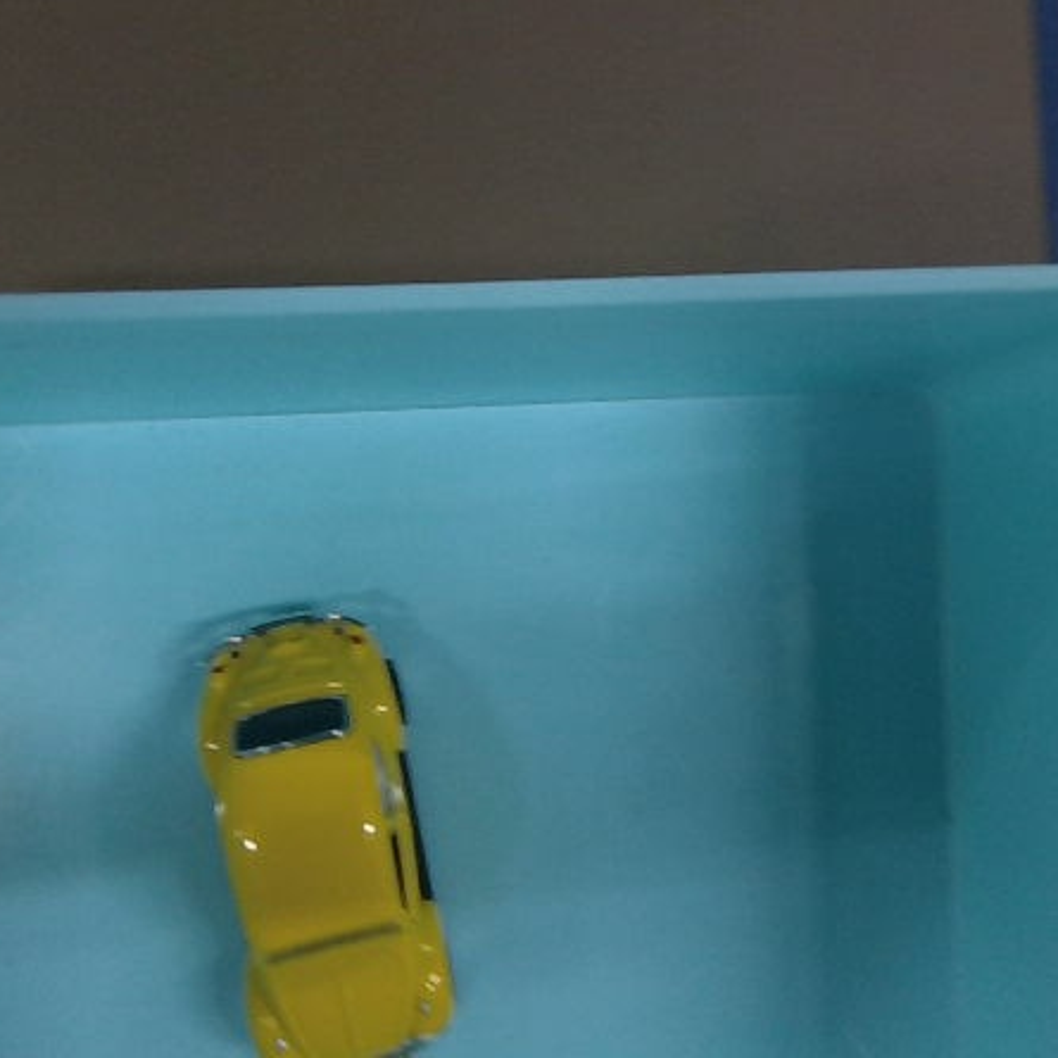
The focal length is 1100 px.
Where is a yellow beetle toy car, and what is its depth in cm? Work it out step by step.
Position in the image: (303, 714)
Opposite edges: (227, 855), (415, 822)
Size in the image = √((415 - 227)² + (855 - 822)²) = 191 px
Actual size ≈ 4.1 cm
Depth = focal length × actual size / size in the image = 1100 × 4.1 / 191 = 23.6 cm
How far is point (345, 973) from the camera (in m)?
0.241
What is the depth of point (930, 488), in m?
0.294
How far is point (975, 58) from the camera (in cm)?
30.4
